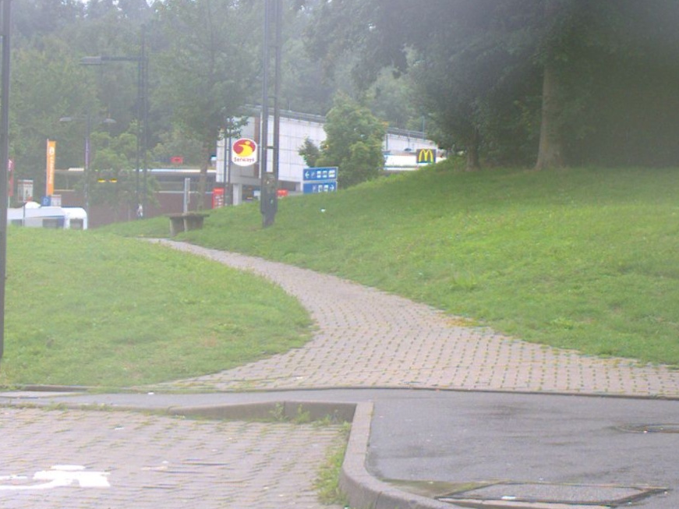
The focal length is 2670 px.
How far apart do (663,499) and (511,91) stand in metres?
37.9

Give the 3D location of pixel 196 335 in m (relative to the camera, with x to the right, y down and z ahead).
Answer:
(-1.33, 0.75, 24.95)

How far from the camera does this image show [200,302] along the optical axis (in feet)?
86.8

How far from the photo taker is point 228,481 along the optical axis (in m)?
15.7

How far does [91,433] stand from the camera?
18.8m

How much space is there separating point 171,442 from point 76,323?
7960 millimetres

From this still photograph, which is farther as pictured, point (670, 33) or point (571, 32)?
point (670, 33)

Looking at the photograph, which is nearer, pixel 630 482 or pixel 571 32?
pixel 630 482

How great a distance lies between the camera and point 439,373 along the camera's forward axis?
22.1 metres

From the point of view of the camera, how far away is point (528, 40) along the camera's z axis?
45450mm

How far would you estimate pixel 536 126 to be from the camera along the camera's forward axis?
50.5m

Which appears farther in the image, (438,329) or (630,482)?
(438,329)

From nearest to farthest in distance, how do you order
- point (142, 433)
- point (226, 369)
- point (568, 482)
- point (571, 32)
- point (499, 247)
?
point (568, 482) → point (142, 433) → point (226, 369) → point (499, 247) → point (571, 32)

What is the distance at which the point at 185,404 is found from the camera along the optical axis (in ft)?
65.7

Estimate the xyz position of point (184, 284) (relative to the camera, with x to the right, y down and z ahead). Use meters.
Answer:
(-1.60, 0.31, 27.53)

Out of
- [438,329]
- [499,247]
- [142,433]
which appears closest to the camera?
[142,433]

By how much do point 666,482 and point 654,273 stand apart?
15.2m

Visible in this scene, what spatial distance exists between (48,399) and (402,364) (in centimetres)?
352

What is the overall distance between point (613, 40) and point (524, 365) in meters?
23.2

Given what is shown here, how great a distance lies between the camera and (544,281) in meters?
29.8

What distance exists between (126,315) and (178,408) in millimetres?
6089

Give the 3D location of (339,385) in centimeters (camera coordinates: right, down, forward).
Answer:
(0, 102, 2104)

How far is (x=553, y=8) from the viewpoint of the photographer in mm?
48856
